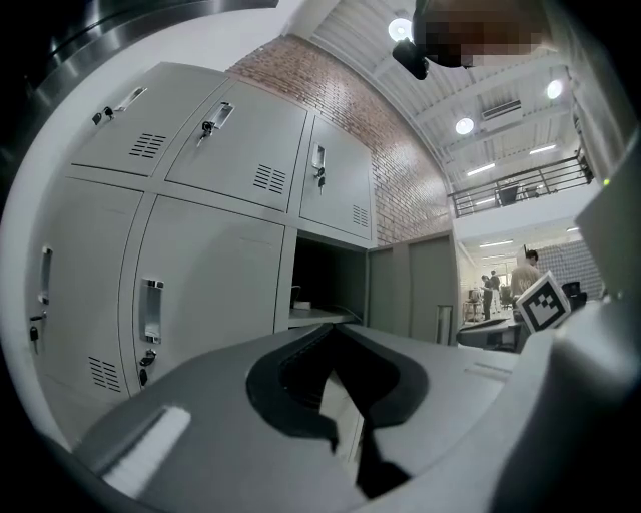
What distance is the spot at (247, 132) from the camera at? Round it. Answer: 11 in from the camera.
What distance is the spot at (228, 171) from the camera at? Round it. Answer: 10 in from the camera.
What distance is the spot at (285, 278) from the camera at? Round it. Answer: 12 in from the camera.
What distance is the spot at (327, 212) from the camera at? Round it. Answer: 15 in from the camera.
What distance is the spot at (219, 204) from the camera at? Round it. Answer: 9 in from the camera.
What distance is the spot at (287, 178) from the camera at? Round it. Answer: 13 in from the camera.
